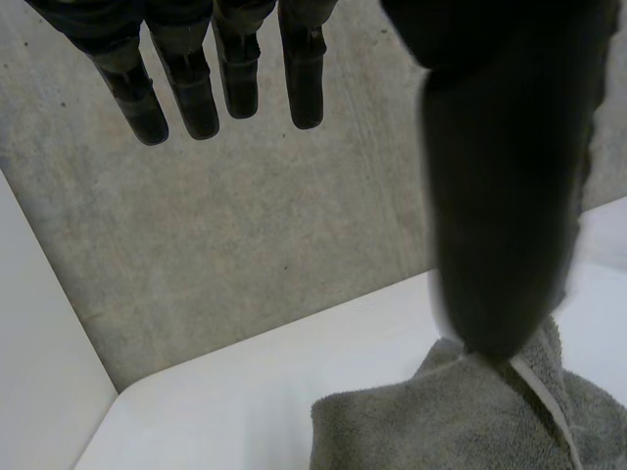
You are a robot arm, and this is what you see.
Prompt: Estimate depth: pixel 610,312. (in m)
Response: 0.452 meters

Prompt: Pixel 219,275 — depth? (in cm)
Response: 67.5 centimeters

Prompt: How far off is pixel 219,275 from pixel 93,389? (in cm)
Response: 26.8 centimeters

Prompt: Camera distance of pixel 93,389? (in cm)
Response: 61.5 centimeters

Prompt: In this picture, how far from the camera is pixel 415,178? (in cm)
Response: 69.0 centimeters

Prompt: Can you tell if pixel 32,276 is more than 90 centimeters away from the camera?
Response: No

